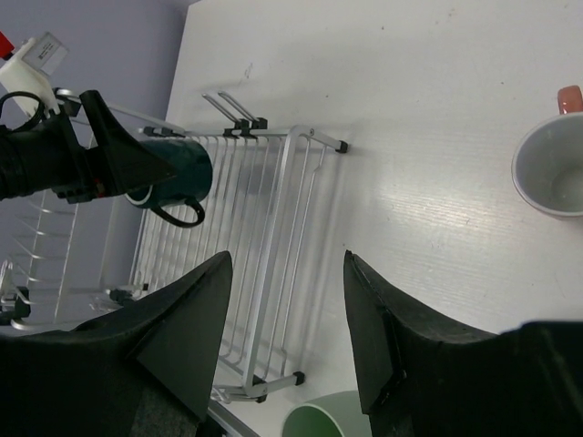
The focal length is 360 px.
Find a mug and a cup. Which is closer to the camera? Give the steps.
Mug: at (187, 188), depth ≈ 44.7 cm
Cup: at (334, 414), depth ≈ 30.0 cm
Comparison: 30.0 < 44.7
Answer: cup
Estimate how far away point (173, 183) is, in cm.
43.0
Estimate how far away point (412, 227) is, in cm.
38.1
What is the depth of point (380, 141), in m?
0.42
